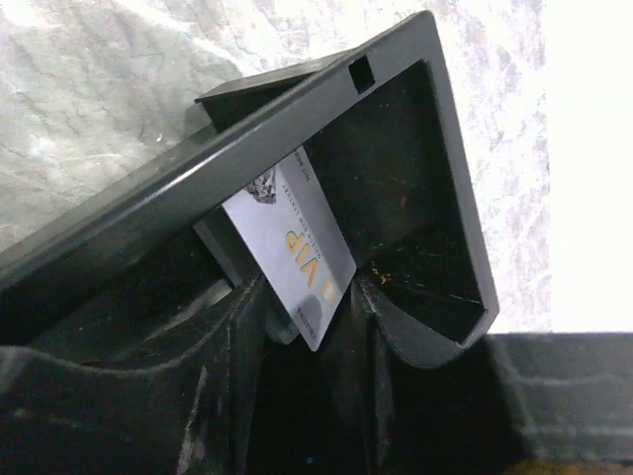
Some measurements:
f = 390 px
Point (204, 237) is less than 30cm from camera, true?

Yes.

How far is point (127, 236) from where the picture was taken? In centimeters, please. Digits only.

6.8

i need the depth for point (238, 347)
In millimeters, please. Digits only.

92

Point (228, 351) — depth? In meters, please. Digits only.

0.084

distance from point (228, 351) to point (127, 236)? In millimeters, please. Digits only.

33

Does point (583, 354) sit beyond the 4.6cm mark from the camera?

No.

